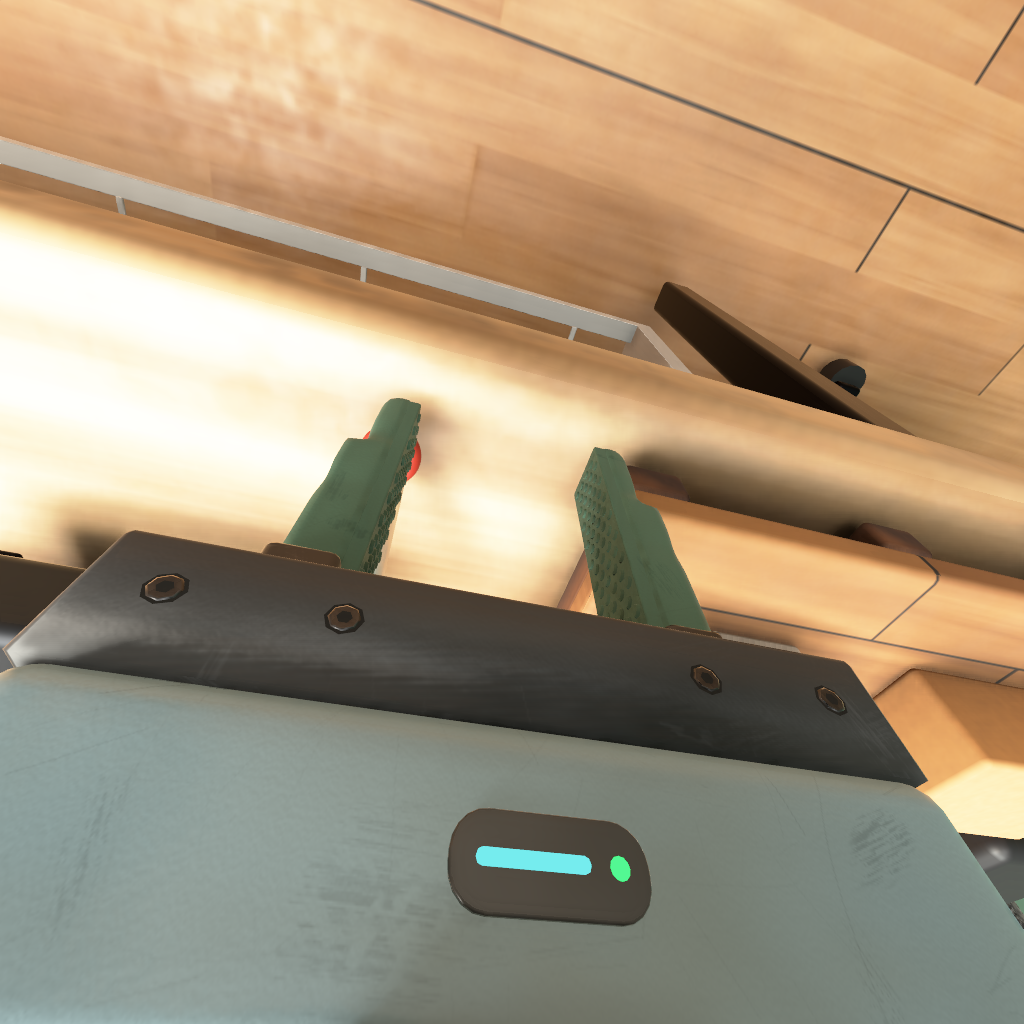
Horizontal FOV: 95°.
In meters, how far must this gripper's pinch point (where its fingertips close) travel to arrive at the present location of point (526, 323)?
0.805

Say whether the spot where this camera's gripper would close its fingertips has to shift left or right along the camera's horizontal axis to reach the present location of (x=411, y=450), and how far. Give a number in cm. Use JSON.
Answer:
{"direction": "left", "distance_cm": 2.7}

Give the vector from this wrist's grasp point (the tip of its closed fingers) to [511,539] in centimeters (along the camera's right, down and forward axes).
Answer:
(0.3, 3.3, 7.2)

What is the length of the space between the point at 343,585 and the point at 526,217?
87.9 centimetres

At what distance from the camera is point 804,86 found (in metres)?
0.685

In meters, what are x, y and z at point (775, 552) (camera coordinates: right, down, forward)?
(0.099, 0.015, 0.174)

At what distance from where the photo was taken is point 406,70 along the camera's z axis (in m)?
0.673

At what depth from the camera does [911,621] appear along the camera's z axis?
198 mm

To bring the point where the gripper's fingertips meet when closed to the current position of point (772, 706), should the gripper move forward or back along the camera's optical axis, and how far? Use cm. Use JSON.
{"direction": "back", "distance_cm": 8.6}

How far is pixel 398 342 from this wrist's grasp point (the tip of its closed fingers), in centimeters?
6.0

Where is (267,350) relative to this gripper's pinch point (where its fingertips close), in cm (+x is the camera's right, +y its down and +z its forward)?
(-8.6, -3.9, 1.8)

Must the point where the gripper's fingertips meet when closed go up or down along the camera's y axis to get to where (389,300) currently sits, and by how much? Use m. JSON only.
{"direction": "up", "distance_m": 0.061}

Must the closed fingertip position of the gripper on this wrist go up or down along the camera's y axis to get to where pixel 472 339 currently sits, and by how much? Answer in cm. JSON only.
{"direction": "up", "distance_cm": 4.5}

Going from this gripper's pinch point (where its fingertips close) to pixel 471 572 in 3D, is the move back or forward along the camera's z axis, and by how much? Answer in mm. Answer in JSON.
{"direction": "forward", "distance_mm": 85}

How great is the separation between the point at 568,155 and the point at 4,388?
0.808 metres

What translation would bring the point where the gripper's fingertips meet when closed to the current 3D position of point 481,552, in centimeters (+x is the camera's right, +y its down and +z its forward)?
(-1.2, 4.0, 7.7)

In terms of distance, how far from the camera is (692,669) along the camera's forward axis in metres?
0.067

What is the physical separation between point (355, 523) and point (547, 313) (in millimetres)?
702

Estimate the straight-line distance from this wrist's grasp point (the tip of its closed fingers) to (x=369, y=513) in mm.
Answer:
65

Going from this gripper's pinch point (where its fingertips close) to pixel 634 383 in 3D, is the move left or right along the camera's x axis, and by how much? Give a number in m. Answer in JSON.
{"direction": "right", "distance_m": 0.052}
